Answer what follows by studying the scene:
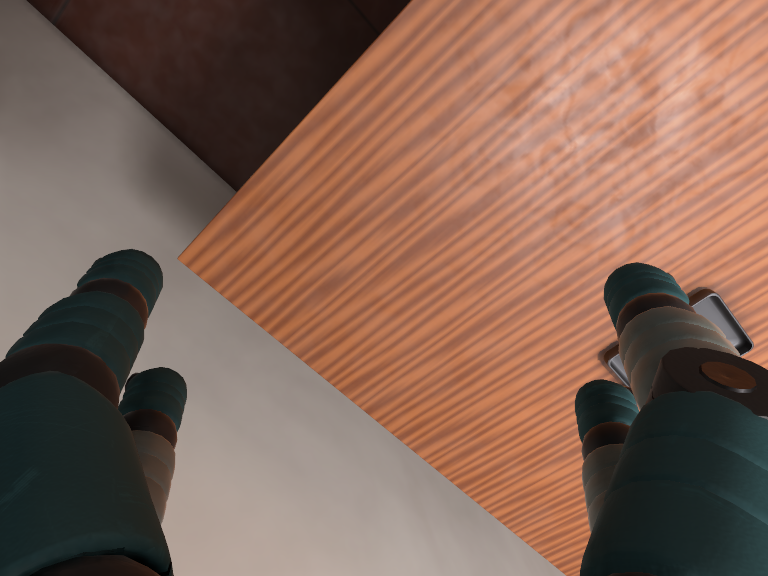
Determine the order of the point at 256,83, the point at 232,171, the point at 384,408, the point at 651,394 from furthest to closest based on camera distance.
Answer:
1. the point at 232,171
2. the point at 256,83
3. the point at 384,408
4. the point at 651,394

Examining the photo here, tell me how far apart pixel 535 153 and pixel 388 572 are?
702 millimetres

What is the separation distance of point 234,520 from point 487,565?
0.664 m

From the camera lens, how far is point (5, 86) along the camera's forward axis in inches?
32.51

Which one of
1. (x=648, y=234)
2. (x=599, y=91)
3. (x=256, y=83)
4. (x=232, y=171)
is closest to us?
(x=599, y=91)

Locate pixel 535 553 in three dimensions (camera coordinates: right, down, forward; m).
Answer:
(0.412, 0.722, 1.225)

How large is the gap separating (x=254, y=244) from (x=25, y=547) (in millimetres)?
514

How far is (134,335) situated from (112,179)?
3.145 ft

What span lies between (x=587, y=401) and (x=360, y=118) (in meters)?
0.412

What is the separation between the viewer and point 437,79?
45.5 cm

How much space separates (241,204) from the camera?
51.4 cm

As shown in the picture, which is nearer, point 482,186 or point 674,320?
point 674,320

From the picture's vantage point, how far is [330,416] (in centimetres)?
92.4

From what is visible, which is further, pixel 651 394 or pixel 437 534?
pixel 437 534

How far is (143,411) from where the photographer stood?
0.378 feet

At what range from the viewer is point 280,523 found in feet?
2.170

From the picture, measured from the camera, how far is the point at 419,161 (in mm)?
490

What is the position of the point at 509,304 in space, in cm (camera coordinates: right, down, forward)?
(15.7, 2.1, 56.4)

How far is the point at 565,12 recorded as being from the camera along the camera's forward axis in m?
0.428

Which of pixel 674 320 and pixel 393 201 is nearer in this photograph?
pixel 674 320

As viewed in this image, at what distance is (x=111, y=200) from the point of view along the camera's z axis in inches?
33.21

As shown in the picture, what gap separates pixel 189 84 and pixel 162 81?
0.069m

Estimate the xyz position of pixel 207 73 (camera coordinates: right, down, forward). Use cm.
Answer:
(-44.9, -54.6, 114.6)
